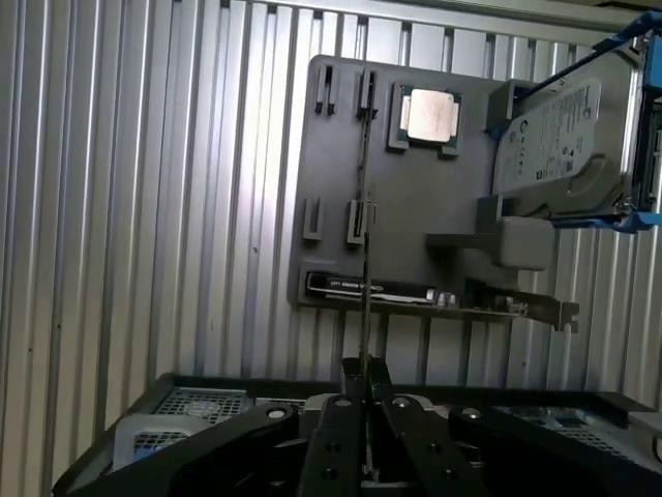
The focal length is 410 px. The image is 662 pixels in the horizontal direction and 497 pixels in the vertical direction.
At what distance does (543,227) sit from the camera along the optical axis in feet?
0.739

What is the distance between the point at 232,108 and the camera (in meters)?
0.349

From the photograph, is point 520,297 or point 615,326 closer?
point 520,297

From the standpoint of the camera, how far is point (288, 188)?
0.355 meters

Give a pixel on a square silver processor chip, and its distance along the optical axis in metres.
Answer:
[429,113], 0.343 metres

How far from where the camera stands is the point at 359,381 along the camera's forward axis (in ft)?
0.430

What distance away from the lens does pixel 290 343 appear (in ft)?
1.176

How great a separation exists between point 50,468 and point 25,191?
0.234 m

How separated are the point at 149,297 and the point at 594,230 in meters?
0.412

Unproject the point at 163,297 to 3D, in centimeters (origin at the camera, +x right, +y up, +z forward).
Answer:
(-14.2, -3.8, 34.6)

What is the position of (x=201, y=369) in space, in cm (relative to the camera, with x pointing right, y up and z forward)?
(-11.1, -10.0, 35.0)

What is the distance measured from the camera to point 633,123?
219 mm

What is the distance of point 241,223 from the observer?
1.153 feet

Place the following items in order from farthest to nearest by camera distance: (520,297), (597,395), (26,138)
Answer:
(597,395), (26,138), (520,297)

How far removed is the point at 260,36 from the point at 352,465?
14.21 inches

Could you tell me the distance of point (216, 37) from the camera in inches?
13.69

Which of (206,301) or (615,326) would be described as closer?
(206,301)

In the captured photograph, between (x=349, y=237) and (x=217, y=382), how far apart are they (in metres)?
0.169

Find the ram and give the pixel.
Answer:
(363, 290)
